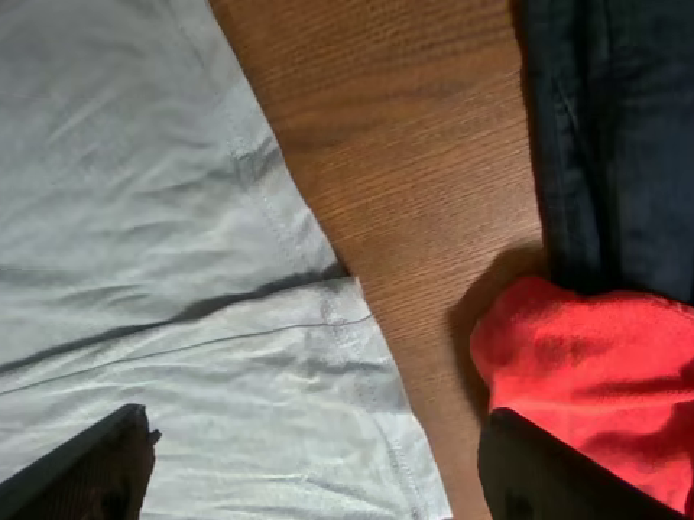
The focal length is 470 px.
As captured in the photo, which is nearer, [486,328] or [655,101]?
[655,101]

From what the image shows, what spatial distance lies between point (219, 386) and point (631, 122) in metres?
0.215

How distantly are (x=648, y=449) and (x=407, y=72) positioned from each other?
18.6 cm

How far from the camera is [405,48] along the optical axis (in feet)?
0.617

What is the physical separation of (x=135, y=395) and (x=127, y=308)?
5.1cm

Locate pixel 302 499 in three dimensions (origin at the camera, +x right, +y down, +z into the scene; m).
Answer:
(-0.025, 0.136, 0.264)

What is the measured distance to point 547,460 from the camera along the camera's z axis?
7.3 centimetres

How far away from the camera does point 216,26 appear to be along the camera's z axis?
0.608 ft

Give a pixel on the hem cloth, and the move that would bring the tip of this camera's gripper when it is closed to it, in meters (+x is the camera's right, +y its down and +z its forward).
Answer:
[75, 217], offset (-0.120, -0.055, 0.116)

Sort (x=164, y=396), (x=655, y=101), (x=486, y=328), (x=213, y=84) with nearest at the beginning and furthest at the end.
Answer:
(x=655, y=101) → (x=213, y=84) → (x=486, y=328) → (x=164, y=396)

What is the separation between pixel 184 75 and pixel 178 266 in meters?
0.085

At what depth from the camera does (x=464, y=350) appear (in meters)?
0.232

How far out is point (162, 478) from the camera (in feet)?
0.859

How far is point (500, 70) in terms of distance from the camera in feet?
0.625

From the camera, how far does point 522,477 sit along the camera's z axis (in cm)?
8.0

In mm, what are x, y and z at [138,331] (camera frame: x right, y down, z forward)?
(-106, 36, 230)

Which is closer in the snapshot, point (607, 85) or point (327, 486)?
point (607, 85)

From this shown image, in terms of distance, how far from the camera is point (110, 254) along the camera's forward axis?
0.216 m
